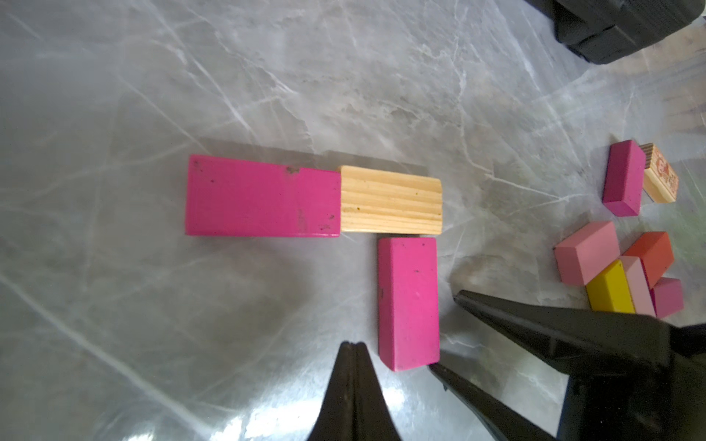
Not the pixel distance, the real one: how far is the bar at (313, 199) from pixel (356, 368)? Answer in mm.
63 mm
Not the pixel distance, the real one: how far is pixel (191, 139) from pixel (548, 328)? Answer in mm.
180 mm
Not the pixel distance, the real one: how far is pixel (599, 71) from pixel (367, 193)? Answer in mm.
293 mm
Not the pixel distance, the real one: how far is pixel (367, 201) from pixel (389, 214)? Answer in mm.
13 mm
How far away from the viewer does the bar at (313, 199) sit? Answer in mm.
108 mm
